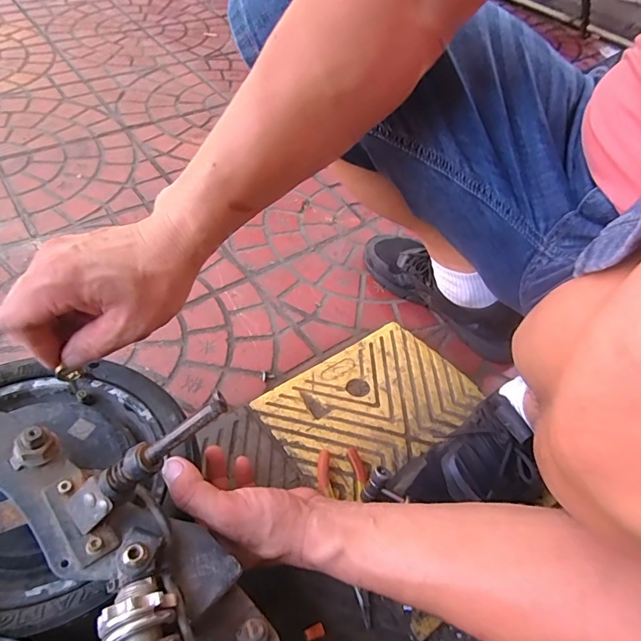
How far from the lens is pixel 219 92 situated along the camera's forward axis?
106.8cm

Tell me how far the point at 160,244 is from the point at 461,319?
1.428 ft

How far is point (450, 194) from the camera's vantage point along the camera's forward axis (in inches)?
15.89

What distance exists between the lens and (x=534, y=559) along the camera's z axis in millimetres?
267

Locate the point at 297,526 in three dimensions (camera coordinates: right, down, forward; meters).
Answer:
(-0.017, 0.153, 0.320)

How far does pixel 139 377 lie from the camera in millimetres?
394

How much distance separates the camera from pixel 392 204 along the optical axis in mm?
486

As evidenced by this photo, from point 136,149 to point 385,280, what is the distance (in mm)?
578

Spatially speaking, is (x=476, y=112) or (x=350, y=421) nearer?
(x=476, y=112)

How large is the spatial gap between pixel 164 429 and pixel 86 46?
1226 mm

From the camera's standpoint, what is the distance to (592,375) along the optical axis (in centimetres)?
12.4

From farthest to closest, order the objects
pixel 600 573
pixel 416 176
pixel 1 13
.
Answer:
pixel 1 13, pixel 416 176, pixel 600 573

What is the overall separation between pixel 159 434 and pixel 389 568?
0.211 meters

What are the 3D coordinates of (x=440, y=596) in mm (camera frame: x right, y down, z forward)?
(77, 178, 277)

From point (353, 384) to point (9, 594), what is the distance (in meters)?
0.386

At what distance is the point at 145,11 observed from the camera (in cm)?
133.3

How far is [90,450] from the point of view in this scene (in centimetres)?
33.6

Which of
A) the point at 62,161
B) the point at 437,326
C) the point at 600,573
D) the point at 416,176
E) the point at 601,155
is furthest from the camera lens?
the point at 62,161

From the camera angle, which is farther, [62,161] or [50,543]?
[62,161]

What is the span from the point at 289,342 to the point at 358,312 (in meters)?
0.120

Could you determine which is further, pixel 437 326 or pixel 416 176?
pixel 437 326

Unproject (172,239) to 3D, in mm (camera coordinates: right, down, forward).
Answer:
(-102, -55, 303)

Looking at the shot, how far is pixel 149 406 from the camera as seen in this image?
38.1cm
